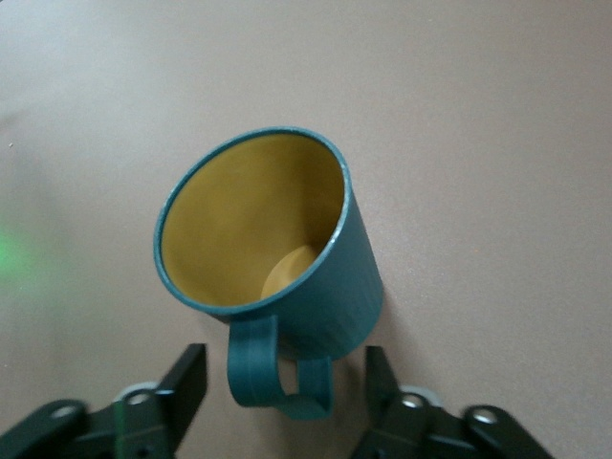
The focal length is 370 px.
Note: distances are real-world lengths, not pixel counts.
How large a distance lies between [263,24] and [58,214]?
0.955 feet

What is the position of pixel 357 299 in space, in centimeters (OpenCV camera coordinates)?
(2.0, 2.8, 15.7)

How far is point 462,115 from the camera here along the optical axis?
255 mm

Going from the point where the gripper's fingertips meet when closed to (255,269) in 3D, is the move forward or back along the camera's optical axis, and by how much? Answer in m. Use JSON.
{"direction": "forward", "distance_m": 0.056}

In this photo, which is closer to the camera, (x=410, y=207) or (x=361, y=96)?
(x=410, y=207)

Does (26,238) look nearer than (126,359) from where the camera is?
No

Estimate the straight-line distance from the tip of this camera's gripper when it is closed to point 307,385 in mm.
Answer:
17

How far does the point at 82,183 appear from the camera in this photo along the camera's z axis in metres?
0.359

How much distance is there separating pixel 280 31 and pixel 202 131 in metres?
0.148

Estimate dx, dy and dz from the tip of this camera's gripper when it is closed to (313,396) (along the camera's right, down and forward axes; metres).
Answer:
(0.012, 0.013, 0.007)

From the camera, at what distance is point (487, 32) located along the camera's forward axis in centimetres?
29.0

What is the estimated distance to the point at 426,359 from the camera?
0.601 feet

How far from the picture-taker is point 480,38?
0.948 feet

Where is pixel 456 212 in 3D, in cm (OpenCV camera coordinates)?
(8.7, -1.2, 21.9)

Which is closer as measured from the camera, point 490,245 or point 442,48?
point 490,245

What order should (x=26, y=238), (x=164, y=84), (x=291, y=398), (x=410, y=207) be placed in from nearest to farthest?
(x=291, y=398) → (x=410, y=207) → (x=26, y=238) → (x=164, y=84)

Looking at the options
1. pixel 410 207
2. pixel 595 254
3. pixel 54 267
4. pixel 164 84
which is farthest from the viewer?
pixel 164 84

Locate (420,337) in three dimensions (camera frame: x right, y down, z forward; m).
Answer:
(0.057, 0.053, 0.189)

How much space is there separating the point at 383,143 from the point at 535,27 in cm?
15.0

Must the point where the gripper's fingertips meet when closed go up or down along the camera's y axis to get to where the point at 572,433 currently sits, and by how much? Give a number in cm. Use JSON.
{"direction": "down", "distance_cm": 2.0}

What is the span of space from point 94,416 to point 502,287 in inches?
7.25

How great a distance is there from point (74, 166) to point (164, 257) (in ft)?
1.024

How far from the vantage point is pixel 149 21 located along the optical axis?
51.7 cm

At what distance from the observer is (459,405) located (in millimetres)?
168

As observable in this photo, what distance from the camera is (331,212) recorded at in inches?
7.83

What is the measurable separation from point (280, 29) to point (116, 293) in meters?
0.310

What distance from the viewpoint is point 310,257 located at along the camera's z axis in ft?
0.759
